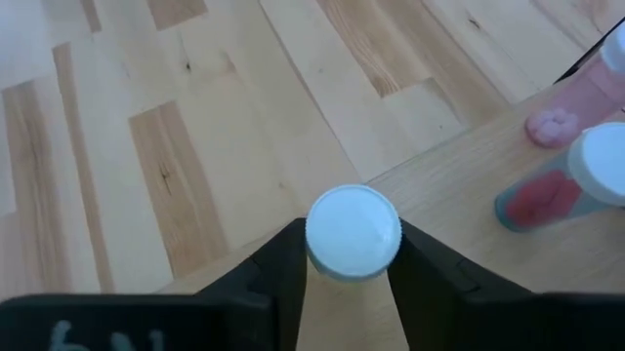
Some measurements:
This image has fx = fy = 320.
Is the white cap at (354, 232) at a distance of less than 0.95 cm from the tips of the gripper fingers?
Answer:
no
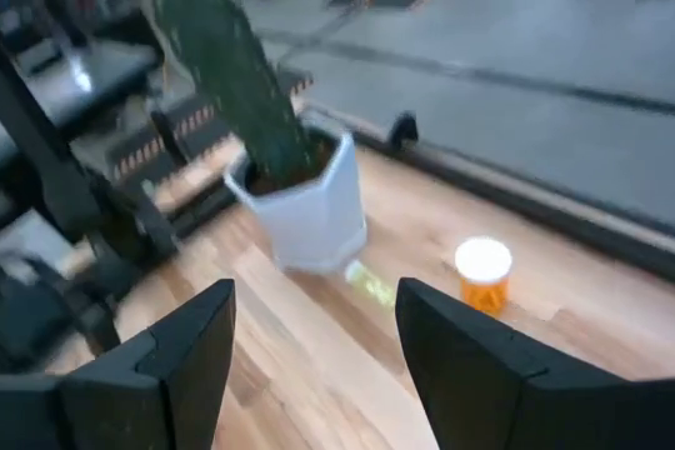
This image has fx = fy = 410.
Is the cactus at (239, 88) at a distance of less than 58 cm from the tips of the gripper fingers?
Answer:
yes
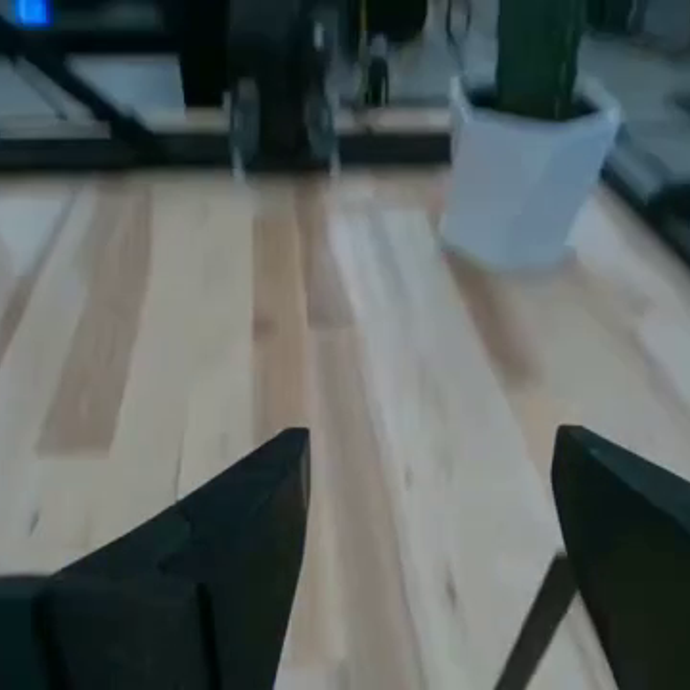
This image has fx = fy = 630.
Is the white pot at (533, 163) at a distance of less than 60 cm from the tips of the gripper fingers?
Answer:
yes
